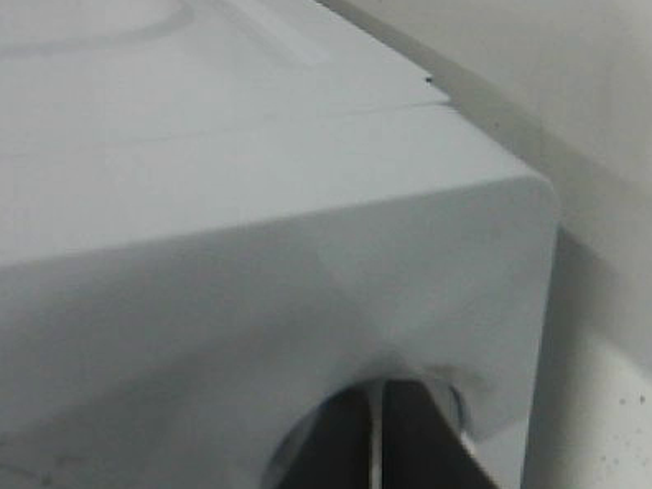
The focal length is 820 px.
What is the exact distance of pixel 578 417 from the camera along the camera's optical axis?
0.471ft

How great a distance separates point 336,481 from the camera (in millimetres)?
89

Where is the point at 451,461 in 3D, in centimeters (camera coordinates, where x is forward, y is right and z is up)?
(9.2, 1.4, -2.4)

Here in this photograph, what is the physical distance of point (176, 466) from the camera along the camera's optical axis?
0.349 ft

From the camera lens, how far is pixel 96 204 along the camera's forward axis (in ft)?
0.336

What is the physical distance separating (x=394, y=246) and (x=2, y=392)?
1.94 inches

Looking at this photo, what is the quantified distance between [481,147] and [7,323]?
0.234ft

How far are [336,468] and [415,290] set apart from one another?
0.029 metres

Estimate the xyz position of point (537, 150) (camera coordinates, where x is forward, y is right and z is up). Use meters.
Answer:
(0.147, 0.038, 0.017)

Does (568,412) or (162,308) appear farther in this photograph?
(568,412)

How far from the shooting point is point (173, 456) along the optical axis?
0.346ft

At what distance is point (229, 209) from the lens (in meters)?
0.105

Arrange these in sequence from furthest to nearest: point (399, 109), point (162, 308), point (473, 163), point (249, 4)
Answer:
1. point (249, 4)
2. point (399, 109)
3. point (473, 163)
4. point (162, 308)

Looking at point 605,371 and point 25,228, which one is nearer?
point 25,228

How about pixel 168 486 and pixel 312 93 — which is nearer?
pixel 168 486

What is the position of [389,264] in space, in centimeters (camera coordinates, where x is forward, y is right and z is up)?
(10.8, 0.8, -0.3)

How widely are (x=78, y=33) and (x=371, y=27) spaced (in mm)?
77

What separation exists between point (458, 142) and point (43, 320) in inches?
2.63

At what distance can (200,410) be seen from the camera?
4.10 inches

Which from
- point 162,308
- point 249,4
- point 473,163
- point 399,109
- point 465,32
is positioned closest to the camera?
point 162,308

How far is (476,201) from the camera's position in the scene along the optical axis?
0.112 metres

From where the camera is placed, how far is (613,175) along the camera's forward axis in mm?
129

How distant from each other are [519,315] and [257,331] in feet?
0.134
